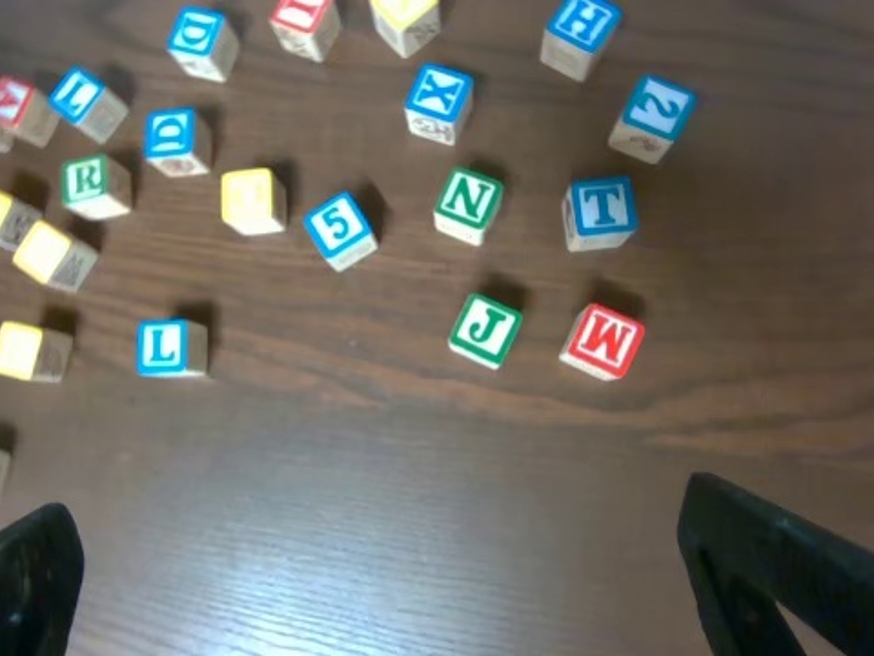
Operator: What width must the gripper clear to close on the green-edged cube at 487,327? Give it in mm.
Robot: 30 mm
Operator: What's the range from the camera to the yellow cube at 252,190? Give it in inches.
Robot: 13.6 in
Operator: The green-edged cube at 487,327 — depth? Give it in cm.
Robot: 31.1 cm
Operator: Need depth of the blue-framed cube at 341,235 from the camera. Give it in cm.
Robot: 33.2 cm
